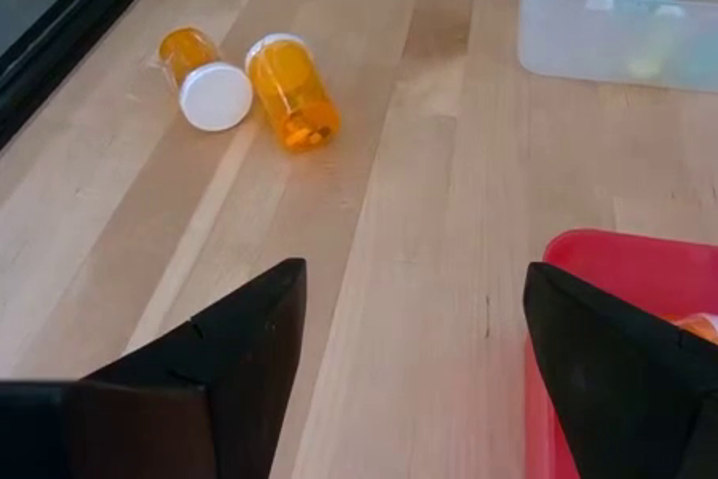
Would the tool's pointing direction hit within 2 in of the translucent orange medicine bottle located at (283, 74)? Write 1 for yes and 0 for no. 0
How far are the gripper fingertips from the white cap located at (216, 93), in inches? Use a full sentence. Right now, the white cap located at (216, 93) is 9.9 in from the gripper tips.
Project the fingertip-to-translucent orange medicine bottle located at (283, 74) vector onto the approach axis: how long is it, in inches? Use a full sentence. Depth-wise, along the approach, the translucent orange medicine bottle located at (283, 74) lies in front of the fingers by 9.0 in.
